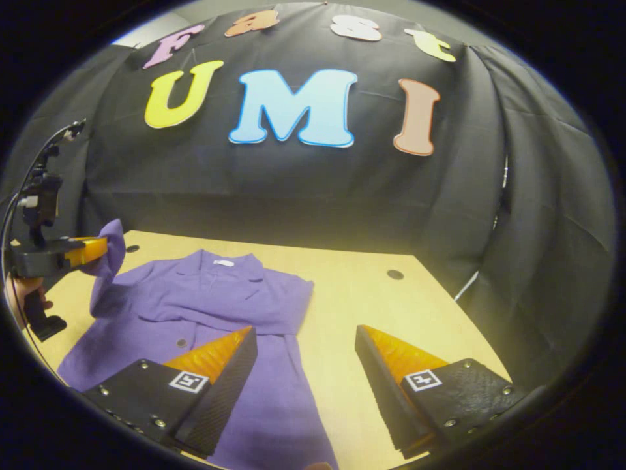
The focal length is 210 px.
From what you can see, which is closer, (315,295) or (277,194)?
(315,295)

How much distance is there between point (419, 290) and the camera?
475mm

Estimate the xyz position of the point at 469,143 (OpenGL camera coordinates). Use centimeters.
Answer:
(53.4, 35.5, -50.0)

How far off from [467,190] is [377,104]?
431mm

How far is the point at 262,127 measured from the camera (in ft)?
1.66

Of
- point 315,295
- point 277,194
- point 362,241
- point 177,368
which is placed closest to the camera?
point 177,368

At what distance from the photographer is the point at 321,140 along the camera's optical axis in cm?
51.3

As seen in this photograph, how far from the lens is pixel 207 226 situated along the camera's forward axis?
62.8cm

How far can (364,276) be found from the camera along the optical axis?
1.724 feet

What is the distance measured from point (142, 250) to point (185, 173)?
0.31 meters

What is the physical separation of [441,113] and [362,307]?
70.5cm

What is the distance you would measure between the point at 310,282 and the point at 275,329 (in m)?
0.17

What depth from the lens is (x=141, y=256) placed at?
1.553 ft

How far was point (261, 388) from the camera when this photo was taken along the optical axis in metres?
0.20

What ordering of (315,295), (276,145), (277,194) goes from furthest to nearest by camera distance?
(277,194) → (276,145) → (315,295)

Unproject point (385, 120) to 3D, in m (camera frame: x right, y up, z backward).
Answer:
(0.209, 0.373, -0.494)

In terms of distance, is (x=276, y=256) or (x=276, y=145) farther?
(x=276, y=256)

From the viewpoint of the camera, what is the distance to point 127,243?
520mm

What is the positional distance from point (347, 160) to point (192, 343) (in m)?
0.59

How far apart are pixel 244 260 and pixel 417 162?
60.9cm

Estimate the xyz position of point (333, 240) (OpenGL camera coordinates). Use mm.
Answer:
(66, -20, -664)

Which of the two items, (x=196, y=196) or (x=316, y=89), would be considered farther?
(x=196, y=196)

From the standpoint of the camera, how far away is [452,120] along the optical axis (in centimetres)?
48.5
